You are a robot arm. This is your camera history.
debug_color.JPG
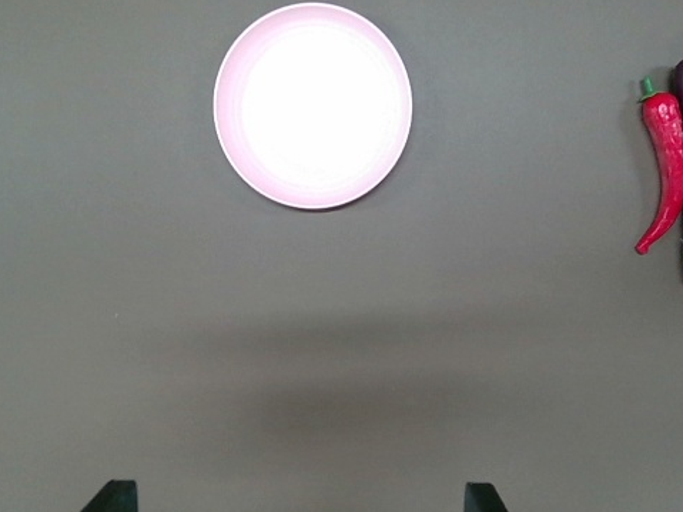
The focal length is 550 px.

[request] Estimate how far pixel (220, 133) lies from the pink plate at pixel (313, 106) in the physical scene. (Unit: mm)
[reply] Approximately 97 mm
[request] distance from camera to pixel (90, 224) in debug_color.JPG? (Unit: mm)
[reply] Approximately 589 mm
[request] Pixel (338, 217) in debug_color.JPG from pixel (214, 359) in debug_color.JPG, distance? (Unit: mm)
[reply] Approximately 205 mm
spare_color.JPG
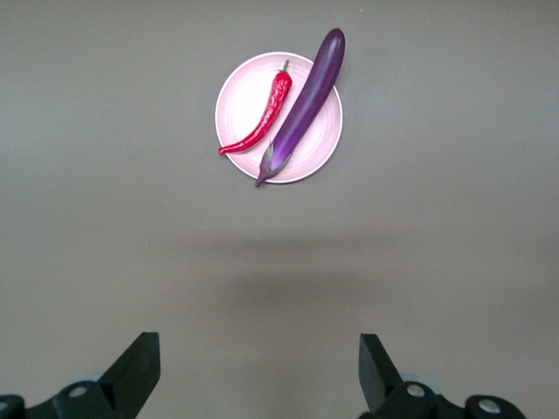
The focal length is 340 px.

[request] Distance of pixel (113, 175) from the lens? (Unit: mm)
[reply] Approximately 565 mm
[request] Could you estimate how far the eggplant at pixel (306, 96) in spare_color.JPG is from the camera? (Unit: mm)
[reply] Approximately 489 mm
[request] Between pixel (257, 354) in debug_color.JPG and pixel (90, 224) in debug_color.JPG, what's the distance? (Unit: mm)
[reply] Approximately 226 mm
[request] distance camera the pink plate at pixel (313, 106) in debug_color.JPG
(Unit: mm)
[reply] Approximately 567 mm
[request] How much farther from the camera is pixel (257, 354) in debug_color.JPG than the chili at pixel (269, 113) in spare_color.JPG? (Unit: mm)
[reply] 80 mm
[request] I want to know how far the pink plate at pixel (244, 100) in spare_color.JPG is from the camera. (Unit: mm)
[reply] Approximately 539 mm
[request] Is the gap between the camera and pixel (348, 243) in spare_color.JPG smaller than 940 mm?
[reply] Yes
